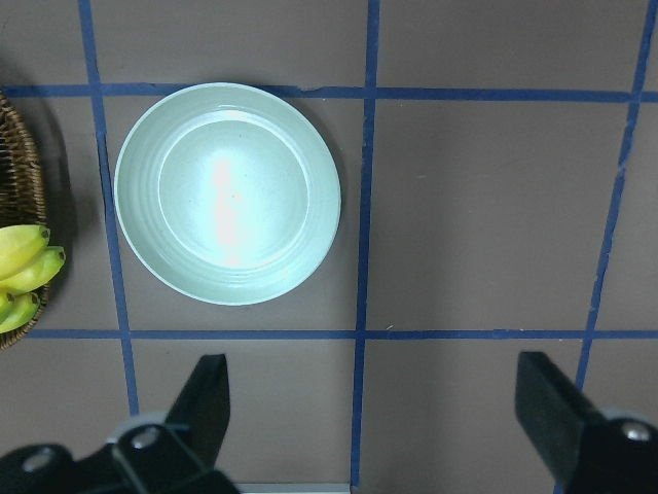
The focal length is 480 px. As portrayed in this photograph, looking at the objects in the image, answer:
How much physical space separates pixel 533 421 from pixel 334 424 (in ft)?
1.399

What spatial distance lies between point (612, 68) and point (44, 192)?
52.1cm

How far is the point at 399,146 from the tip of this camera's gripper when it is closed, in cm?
30.9

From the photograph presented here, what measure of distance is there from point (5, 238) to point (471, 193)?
388mm

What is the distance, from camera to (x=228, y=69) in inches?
16.21

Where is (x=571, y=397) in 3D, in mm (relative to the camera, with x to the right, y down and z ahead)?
(56, 36, 115)

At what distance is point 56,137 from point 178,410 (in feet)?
1.315

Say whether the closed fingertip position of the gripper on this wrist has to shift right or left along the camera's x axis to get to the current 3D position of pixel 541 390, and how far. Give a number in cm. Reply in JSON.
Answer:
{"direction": "right", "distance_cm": 4.2}

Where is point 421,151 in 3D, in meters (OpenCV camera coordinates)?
(0.076, -0.086, 0.438)

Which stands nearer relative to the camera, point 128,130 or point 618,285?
point 128,130

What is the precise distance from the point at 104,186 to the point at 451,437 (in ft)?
1.461

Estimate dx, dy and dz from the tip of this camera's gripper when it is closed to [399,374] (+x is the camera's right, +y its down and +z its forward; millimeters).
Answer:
(54, 97, 351)

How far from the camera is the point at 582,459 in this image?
0.274 ft

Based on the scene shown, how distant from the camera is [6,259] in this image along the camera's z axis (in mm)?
359

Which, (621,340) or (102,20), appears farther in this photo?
(621,340)

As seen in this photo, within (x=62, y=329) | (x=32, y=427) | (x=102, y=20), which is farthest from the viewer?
(x=32, y=427)

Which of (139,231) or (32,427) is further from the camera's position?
(32,427)

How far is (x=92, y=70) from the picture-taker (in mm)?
409

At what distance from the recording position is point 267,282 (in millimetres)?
457

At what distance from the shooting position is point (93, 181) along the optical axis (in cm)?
43.8

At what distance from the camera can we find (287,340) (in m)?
0.494

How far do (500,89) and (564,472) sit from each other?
37.7cm

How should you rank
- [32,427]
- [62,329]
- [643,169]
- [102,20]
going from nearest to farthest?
1. [102,20]
2. [643,169]
3. [62,329]
4. [32,427]

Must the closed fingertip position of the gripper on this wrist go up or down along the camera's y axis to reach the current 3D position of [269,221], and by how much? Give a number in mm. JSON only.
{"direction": "up", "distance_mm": 61}

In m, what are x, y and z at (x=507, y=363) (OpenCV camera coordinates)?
(0.180, 0.125, 0.511)

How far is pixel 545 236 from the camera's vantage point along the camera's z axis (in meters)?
0.467

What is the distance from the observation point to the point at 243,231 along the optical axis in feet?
1.476
